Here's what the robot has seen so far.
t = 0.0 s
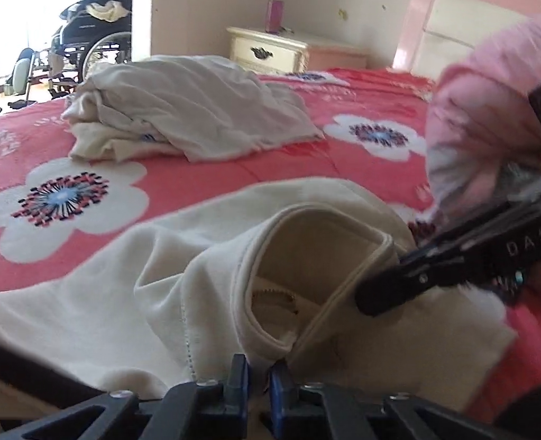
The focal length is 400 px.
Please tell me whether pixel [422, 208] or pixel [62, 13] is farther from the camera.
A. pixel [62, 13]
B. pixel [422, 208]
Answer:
A.
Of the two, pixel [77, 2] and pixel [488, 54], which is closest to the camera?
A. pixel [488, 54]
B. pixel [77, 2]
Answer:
A.
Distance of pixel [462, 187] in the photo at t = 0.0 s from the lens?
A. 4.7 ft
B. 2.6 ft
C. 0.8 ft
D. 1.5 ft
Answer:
D.
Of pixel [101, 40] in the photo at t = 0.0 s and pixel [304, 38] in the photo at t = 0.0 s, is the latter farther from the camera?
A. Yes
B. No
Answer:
B.
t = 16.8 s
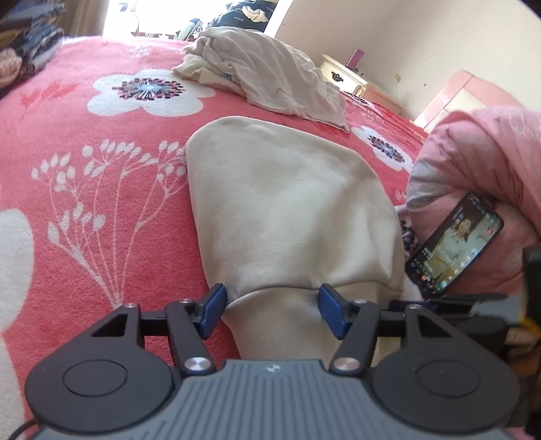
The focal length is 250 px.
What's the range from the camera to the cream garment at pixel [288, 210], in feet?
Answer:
0.6 ft
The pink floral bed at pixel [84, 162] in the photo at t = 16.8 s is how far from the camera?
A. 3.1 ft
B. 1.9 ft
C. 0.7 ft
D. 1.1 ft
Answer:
C.
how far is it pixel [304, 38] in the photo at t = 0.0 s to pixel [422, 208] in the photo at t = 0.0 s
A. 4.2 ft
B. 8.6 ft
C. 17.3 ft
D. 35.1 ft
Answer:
A.
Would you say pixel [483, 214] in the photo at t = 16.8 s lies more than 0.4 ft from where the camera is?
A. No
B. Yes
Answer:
B.
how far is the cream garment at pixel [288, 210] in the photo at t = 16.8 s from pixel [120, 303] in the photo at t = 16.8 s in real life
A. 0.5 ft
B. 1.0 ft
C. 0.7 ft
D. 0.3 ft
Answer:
A.
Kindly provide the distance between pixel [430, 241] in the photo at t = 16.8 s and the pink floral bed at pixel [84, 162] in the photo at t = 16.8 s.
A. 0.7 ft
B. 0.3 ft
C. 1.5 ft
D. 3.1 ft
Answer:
C.
